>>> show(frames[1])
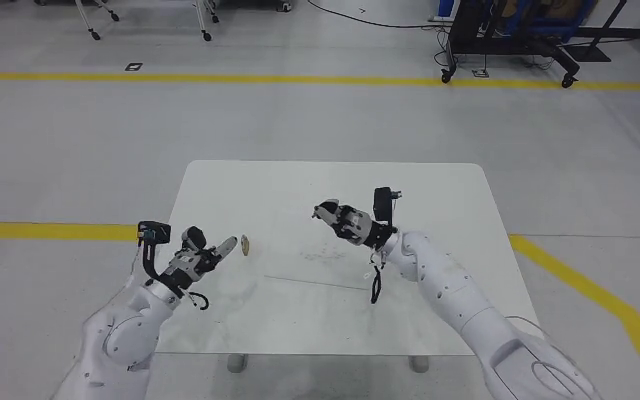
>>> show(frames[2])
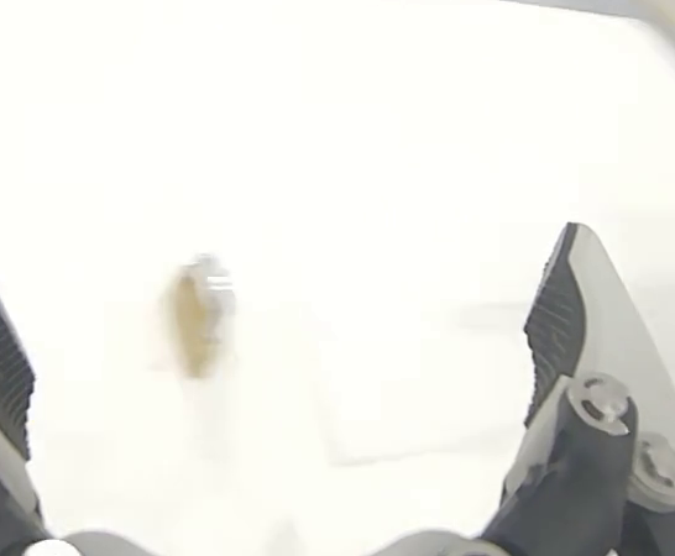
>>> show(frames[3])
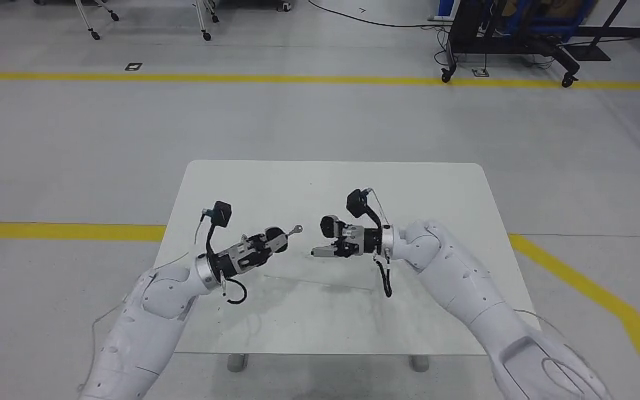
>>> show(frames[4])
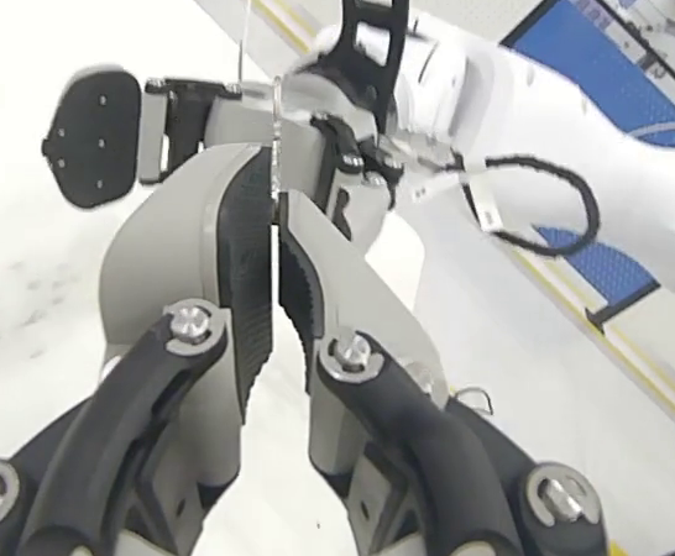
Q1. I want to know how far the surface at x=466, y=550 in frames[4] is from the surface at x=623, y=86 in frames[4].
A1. 125.7 inches

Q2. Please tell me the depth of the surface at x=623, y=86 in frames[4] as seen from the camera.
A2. 110.7 inches

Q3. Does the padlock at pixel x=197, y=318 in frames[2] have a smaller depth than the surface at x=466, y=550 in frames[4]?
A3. no

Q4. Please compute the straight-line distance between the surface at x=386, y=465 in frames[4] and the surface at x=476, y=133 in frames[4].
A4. 12.2 inches

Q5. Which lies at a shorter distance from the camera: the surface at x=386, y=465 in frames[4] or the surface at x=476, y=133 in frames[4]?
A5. the surface at x=386, y=465 in frames[4]

